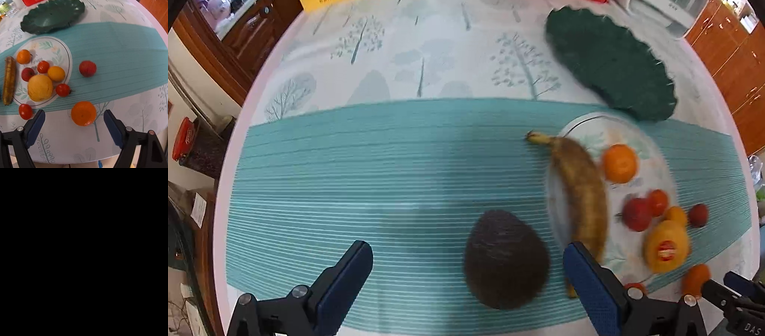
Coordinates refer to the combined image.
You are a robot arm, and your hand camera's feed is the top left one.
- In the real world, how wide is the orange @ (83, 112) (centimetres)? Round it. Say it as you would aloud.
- five centimetres
